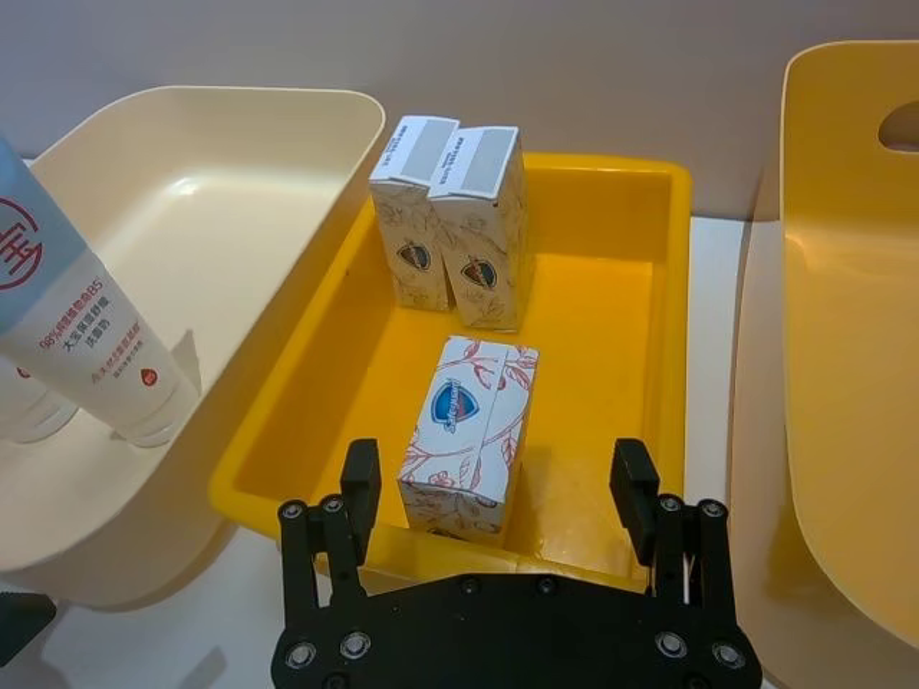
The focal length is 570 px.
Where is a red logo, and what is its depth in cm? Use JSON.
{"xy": [20, 251], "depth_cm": 23.9}
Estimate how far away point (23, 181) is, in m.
0.240
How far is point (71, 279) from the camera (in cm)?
25.9
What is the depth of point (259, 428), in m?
0.239
